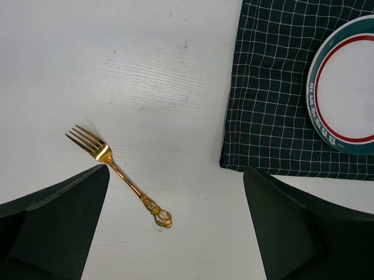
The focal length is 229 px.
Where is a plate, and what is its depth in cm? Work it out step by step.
Position in the image: (345, 87)
Edge pixels: (339, 27), (339, 150)
Size in pixels = 150 - 27 = 123 px
Physical size ≈ 17.3 cm
Depth = focal length · physical size / size in pixels = 229 · 17.3 / 123 = 32.2 cm
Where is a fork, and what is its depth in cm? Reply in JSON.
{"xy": [103, 153], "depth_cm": 32.3}
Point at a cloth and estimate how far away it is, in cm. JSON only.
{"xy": [274, 87], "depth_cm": 32.8}
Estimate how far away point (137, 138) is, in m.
0.33
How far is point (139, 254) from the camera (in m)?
0.36
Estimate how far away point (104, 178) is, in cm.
14.3
